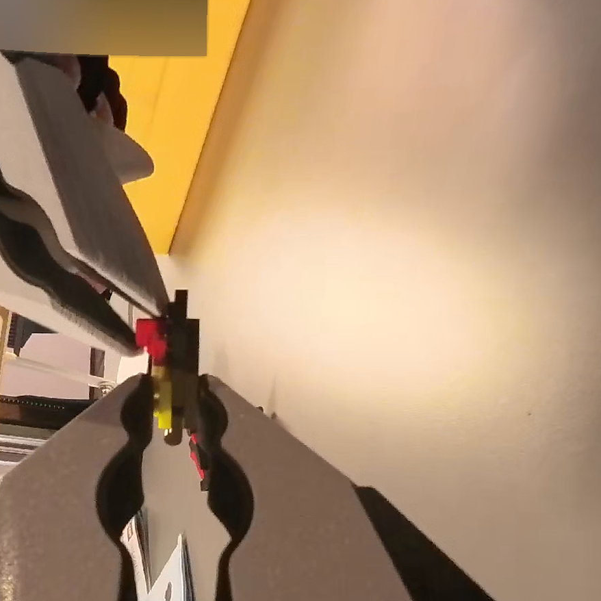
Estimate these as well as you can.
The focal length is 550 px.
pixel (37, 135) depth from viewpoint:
130 millimetres
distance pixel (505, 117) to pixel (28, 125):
146 millimetres
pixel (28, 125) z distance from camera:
131 millimetres
